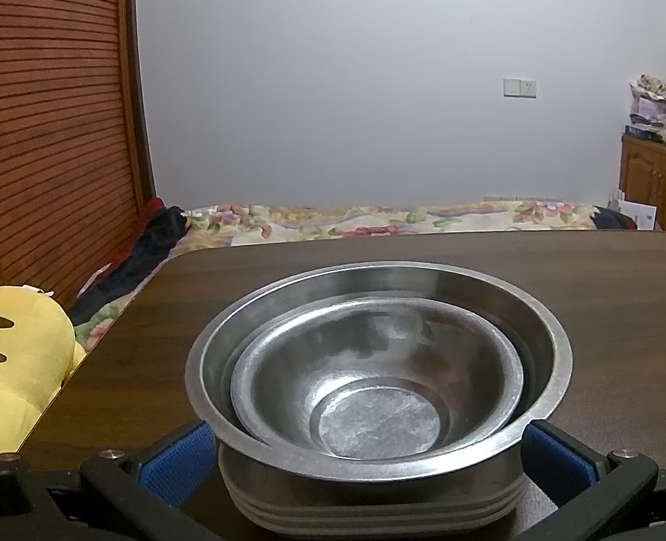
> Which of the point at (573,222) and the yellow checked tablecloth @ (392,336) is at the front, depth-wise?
No yellow checked tablecloth visible.
